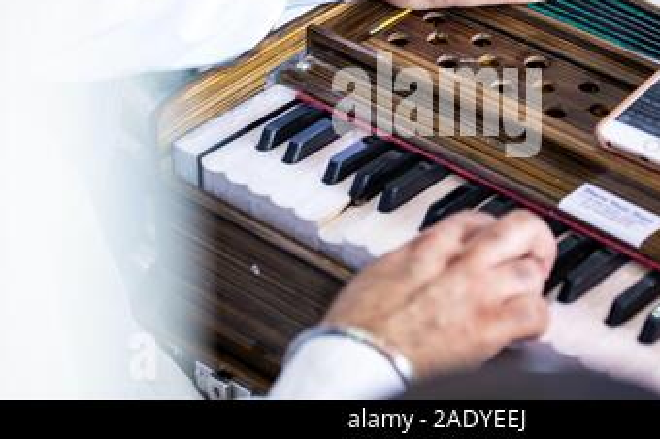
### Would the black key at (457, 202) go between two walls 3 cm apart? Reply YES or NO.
YES

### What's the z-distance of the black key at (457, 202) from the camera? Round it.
About 153 cm from the camera.

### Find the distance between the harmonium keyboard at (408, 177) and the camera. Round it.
The harmonium keyboard at (408, 177) sits about 154 cm away.

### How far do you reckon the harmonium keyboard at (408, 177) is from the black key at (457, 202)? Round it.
About 4 cm apart.

